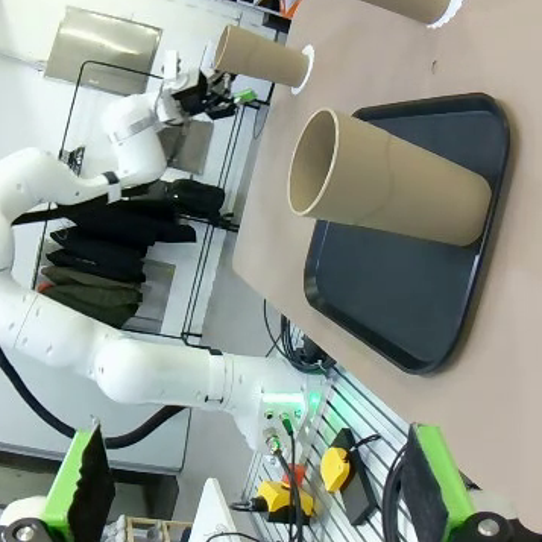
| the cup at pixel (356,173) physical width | 7.3 cm |
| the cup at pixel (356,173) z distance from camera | 38.1 cm |
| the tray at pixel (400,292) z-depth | 54.9 cm |
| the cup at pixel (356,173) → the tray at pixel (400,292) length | 20.6 cm |
